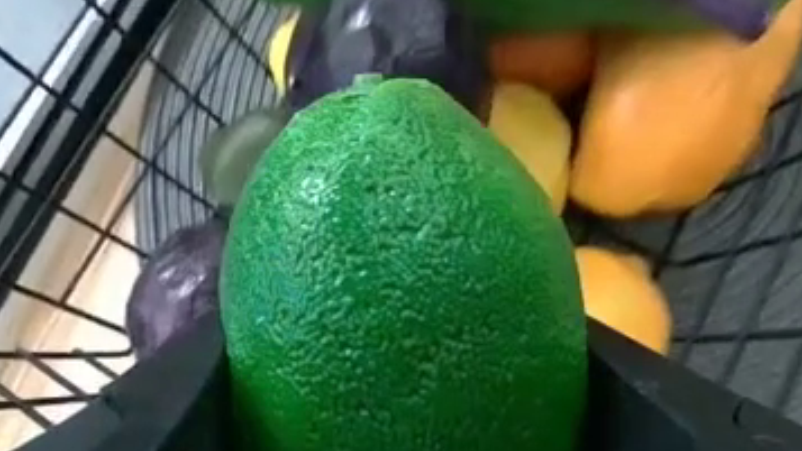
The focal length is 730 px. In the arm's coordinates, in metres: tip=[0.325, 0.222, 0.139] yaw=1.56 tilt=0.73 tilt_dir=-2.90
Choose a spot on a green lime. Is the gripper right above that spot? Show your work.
Green lime: at (401, 333)
Going straight down, the gripper lands at: (409, 341)
Offset right in the image ≈ 0.003 m
Offset up in the image ≈ -0.005 m
Image right, in the arm's axes = (cos(yaw), sin(yaw)) = (cos(1.56), sin(1.56)) = (0.011, 1.000)
Image up, in the arm's axes = (-sin(yaw), cos(yaw)) = (-1.000, 0.011)
Move = offset right × image right + offset up × image up = 0.003 × (0.011, 1.000) + (-0.005) × (-1.000, 0.011) = (0.005, 0.003) m
Target = tip + move = (0.325, 0.222) + (0.005, 0.003) = (0.330, 0.225) m
Distance to move = √(0.005² + 0.003²) = 0.006 m
Lined up (within 0.02 m)? 0.006 < 0.02, so yes
